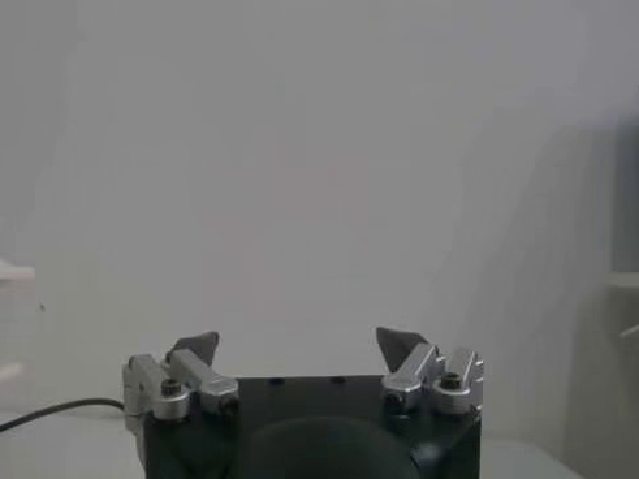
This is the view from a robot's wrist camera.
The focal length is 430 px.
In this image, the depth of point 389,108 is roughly 58.9 cm.
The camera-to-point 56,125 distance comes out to 53.0 cm.
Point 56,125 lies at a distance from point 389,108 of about 43.6 cm.
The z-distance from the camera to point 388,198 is 58.5 cm.
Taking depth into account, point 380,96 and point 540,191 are 25.8 cm apart.
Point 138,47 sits 54.6 cm from the camera.
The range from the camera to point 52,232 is 52.5 cm.
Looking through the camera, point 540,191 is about 61.6 cm away.
